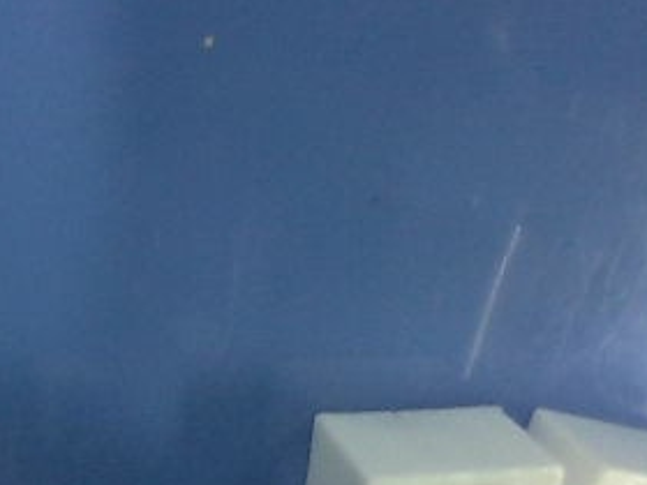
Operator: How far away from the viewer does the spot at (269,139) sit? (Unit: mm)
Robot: 149
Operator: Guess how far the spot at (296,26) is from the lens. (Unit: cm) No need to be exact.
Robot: 15
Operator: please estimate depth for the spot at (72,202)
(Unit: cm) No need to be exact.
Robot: 14
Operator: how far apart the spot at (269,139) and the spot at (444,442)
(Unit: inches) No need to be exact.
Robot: 2
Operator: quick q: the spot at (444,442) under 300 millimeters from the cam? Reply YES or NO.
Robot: YES
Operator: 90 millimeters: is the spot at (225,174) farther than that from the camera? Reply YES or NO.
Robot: YES
